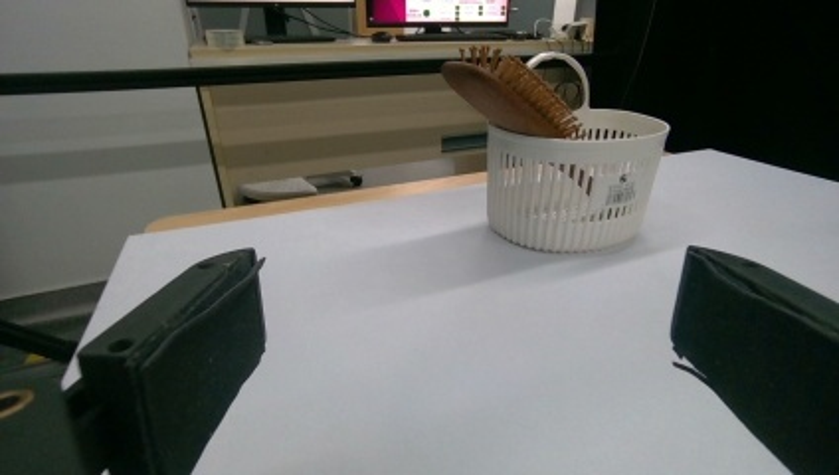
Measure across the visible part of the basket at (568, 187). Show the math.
Actual size ~ 14.4 cm
Edges: (489, 134), (652, 182)
Apparent size = sqrt((652 - 489)**2 + (182 - 134)**2) = 170 px
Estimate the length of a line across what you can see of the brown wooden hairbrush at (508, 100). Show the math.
Actual size ~ 4.9 cm
Edges: (489, 122), (533, 73)
Apparent size = sqrt((533 - 489)**2 + (122 - 73)**2) = 66 px
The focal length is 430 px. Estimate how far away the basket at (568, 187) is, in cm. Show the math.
Depth = focal length * actual size / apparent size = 430 * 14.4 / 170 = 36.4 cm
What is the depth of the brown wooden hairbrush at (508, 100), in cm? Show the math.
Depth = focal length * actual size / apparent size = 430 * 4.9 / 66 = 31.9 cm
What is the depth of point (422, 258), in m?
0.37
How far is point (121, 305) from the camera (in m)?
0.31
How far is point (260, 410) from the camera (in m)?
0.22
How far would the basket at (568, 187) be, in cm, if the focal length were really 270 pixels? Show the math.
Depth = focal length * actual size / apparent size = 270 * 14.4 / 170 = 22.9 cm
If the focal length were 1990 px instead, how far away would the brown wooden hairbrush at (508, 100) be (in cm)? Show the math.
Depth = focal length * actual size / apparent size = 1990 * 4.9 / 66 = 147.7 cm
